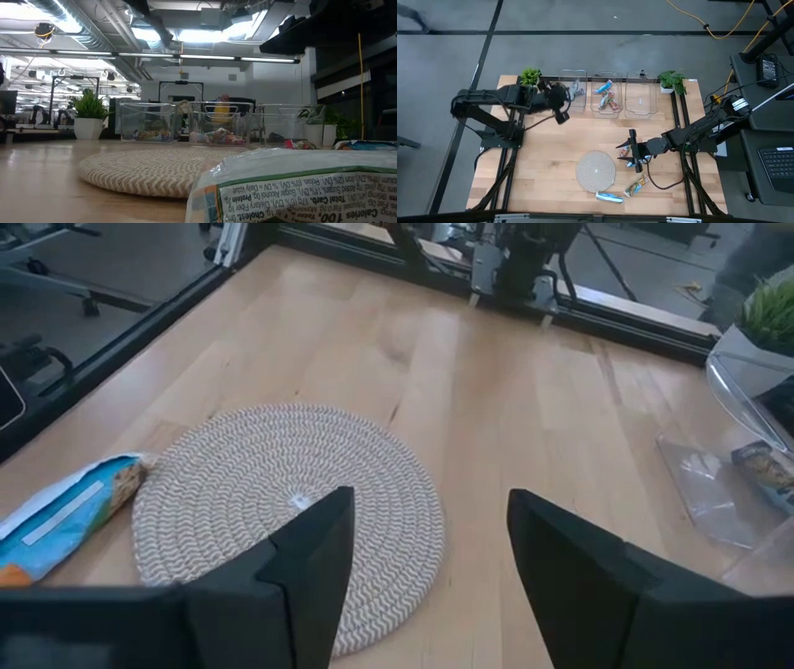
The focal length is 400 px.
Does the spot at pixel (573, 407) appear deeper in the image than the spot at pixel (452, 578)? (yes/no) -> yes
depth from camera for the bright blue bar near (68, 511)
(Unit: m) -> Estimated at 0.219 meters.
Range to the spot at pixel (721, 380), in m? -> That's 0.330 meters.
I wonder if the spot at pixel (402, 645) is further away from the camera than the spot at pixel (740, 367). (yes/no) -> no
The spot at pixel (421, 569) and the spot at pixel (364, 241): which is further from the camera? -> Looks like the spot at pixel (364, 241).
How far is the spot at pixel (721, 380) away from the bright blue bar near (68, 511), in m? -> About 0.470 meters.
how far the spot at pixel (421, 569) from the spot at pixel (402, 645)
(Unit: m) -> About 0.046 meters apart.
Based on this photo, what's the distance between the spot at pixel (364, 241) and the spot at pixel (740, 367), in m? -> ~0.528 meters
